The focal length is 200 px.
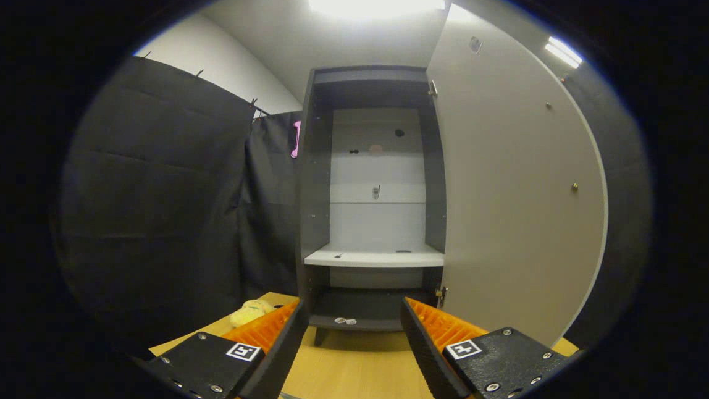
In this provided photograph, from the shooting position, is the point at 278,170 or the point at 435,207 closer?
the point at 435,207

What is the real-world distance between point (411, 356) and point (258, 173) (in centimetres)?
117.9

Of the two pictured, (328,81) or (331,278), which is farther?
(331,278)

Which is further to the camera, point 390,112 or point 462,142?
point 390,112

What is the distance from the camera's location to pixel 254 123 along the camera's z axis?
121.4 cm

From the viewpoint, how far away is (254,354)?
5.4 centimetres

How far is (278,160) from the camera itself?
3.698 ft

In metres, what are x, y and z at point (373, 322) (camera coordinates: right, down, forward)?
(0.046, 0.343, 0.407)

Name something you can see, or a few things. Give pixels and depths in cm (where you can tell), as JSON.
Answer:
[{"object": "wooden table", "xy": [358, 382]}, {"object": "cabinet", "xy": [373, 196], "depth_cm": 71.5}]

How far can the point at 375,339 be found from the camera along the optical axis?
0.462 meters

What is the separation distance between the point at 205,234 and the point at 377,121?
3.367ft

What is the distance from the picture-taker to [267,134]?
117.7 centimetres

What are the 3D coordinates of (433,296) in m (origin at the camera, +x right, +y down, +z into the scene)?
(0.224, 0.306, 0.475)

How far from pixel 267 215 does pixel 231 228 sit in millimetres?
238

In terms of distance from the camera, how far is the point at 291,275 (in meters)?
0.939

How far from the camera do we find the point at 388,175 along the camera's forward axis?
0.721 m

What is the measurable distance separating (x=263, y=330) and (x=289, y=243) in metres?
0.936

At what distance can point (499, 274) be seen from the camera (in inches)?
7.92
